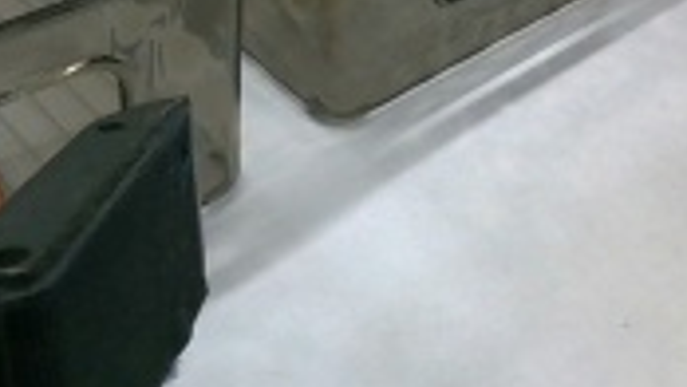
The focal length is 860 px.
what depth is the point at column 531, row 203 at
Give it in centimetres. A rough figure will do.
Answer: 24
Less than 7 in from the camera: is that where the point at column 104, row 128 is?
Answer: Yes.
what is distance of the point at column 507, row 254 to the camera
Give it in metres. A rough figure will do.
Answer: 0.22
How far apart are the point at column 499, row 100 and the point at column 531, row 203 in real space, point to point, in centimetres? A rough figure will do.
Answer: 4
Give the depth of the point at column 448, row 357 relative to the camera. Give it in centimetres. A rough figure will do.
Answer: 20
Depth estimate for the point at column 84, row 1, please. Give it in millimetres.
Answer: 159
